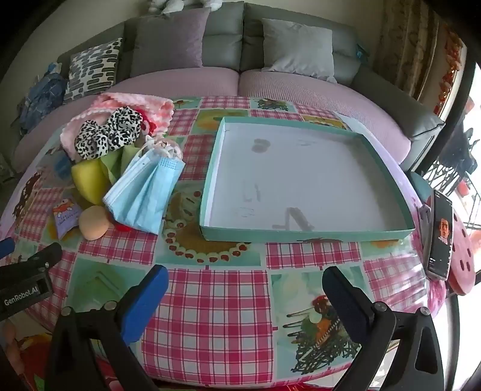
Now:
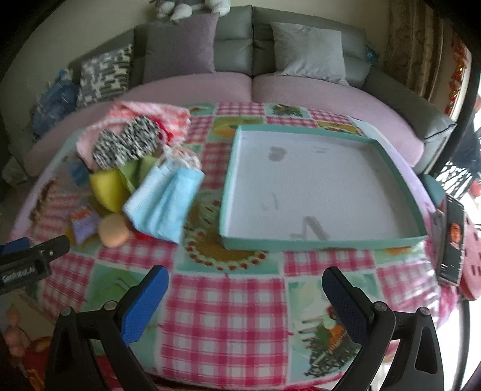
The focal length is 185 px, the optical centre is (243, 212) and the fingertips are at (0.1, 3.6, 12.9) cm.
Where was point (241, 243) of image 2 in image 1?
[222, 234]
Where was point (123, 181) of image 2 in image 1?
[104, 172]
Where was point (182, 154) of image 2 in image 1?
[164, 145]
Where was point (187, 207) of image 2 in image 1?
[167, 198]
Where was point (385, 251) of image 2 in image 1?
[372, 244]
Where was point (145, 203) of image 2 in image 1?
[125, 194]
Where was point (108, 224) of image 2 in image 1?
[89, 216]
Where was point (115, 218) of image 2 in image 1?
[95, 210]
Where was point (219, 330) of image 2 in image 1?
[201, 325]
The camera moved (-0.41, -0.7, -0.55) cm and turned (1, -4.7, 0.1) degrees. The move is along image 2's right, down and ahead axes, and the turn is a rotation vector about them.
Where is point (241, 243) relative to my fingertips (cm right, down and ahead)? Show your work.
Match in image 1: (222, 234)
Lens distortion: small
Corrected for the turn = (222, 234) rotated by (-1, 4.7, -0.1) degrees = (237, 237)
Disparity in y = 237 - 243 = -6 px, too small to triangulate
Depth: about 18.9 cm
Right of the camera = (x - centre x) * depth / focal length = (241 - 243) * 18.9 / 185 = -0.2 cm
Down from the camera = (y - centre y) * depth / focal length = (243 - 212) * 18.9 / 185 = 3.2 cm
From the fingertips = (right, down, depth) - fingertips = (-0.2, 3.2, 18.9) - (0.1, 3.6, 12.9) = (-0.3, -0.4, 6.0) cm
Between the fingers? no
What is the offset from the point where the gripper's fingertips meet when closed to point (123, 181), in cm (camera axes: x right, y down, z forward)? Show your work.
Match in image 1: (104, 172)
Lens distortion: too large to triangulate
Depth: about 20.6 cm
Right of the camera: about -16.0 cm
Down from the camera: about -4.1 cm
From the fingertips = (right, down, depth) - fingertips = (-16.0, -4.1, 20.6) - (0.1, 3.6, 12.9) = (-16.1, -7.7, 7.7) cm
Between the fingers? no
